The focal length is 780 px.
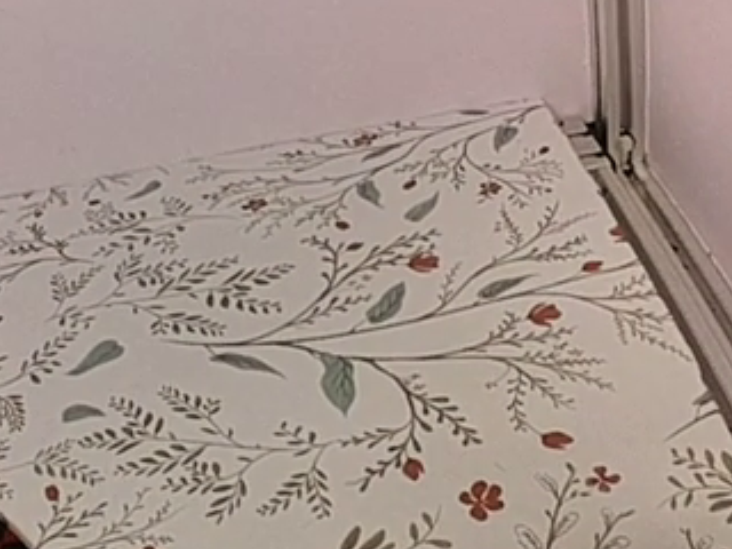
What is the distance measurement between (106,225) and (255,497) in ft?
0.828

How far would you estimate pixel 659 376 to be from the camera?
31.0 cm

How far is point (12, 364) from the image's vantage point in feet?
1.259

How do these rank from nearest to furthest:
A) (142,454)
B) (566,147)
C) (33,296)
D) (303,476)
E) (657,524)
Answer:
(657,524)
(303,476)
(142,454)
(33,296)
(566,147)

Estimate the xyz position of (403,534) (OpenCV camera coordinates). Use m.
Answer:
(0.014, 0.094, 0.273)

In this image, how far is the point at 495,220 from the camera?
16.52 inches

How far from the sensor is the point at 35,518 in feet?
0.980

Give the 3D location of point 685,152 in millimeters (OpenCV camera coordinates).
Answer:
(191, -71, 437)

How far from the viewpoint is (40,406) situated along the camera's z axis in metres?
0.356

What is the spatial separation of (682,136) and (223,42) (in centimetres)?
29.6

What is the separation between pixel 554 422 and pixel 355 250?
15.8cm

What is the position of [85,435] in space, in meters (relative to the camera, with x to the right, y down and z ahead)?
(-0.126, 0.075, 0.334)

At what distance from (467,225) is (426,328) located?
3.24 inches

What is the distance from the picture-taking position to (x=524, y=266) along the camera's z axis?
1.261 ft

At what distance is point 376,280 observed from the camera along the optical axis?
1.295 feet

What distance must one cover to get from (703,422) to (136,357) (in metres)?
0.262

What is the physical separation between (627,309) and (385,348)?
0.113 meters

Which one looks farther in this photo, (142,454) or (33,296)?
(33,296)

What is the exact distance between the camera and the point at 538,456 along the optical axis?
0.291 m

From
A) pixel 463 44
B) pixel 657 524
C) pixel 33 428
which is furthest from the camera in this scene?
pixel 463 44

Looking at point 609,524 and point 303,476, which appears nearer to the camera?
point 609,524

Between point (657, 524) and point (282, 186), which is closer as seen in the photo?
point (657, 524)

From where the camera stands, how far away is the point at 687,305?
37.0 centimetres
